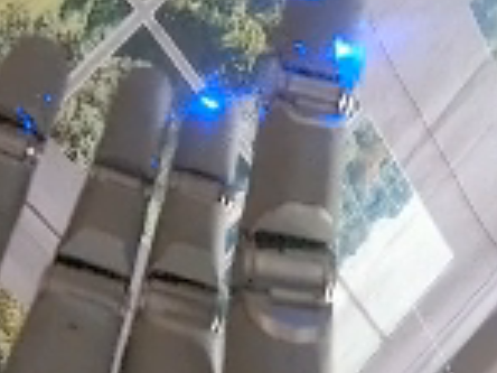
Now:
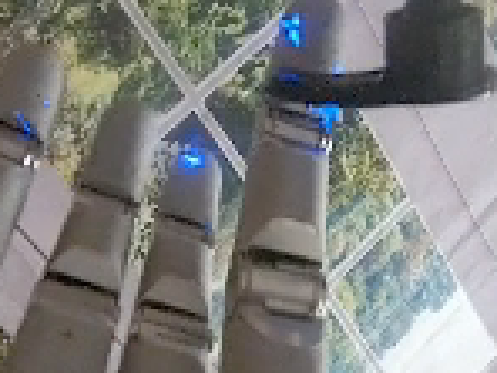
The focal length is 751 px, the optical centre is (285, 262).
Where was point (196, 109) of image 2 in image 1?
[146, 22]
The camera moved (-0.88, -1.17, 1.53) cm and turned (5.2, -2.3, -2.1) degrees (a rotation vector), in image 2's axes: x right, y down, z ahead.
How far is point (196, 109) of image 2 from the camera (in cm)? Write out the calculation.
Match in image 1: (146, 22)
Lens distortion: small, but non-square pixels can throw off triangulation
Depth by eye ≈ 57.9 cm
